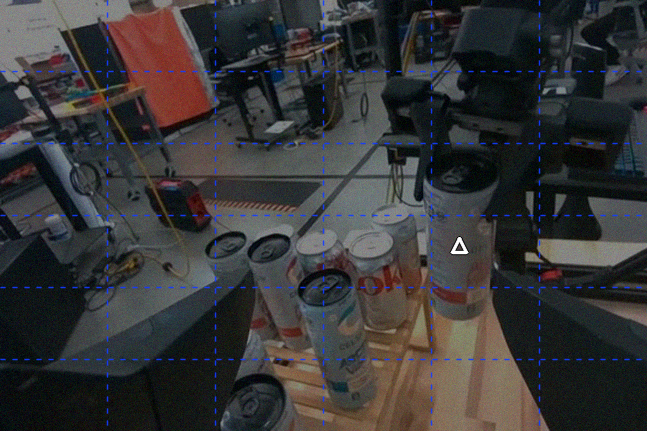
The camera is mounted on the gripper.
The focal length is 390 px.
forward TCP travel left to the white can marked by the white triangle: 188 mm
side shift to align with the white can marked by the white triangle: 84 mm to the right
